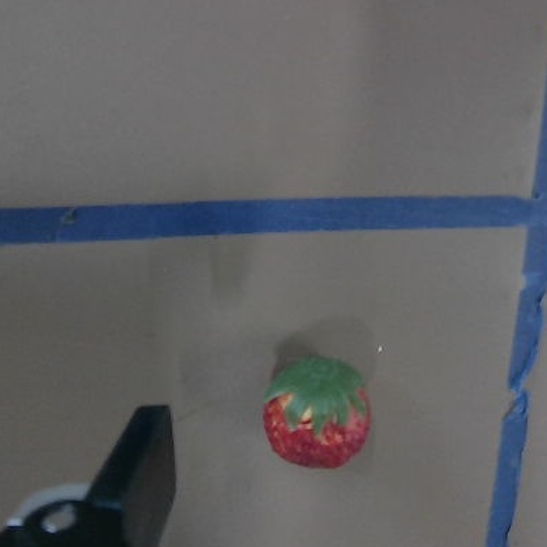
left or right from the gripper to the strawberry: left
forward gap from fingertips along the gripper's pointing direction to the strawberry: 2 cm
